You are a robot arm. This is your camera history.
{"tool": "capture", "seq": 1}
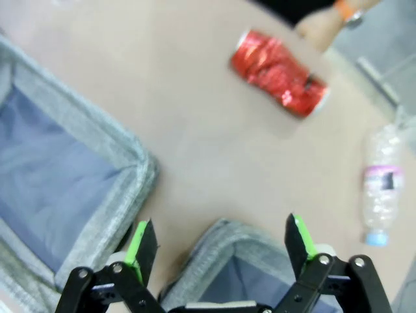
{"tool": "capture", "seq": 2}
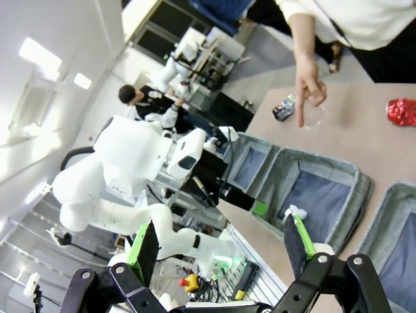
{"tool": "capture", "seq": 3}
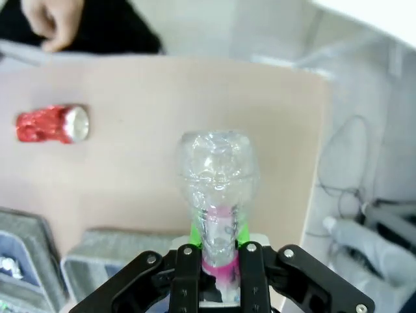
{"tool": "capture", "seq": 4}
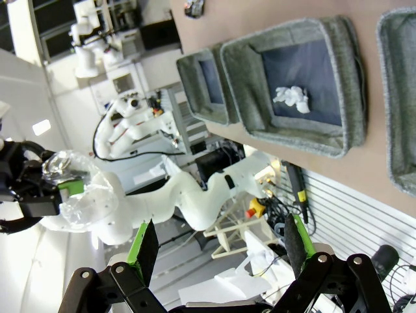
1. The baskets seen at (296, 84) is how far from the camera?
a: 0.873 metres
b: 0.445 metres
b: 0.445 metres
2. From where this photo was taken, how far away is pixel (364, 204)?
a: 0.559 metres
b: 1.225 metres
a: 0.559 metres
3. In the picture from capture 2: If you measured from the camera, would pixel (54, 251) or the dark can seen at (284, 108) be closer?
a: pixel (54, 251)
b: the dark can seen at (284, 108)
b: the dark can seen at (284, 108)
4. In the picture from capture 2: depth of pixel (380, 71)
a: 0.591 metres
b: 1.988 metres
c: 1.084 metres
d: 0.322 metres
a: 0.591 metres
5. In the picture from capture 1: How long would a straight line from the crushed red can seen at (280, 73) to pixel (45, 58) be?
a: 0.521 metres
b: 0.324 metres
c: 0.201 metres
b: 0.324 metres
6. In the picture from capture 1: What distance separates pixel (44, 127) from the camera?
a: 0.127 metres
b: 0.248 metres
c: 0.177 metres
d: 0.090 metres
b: 0.248 metres
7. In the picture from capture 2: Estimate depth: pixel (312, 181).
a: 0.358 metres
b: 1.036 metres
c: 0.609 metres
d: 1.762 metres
c: 0.609 metres
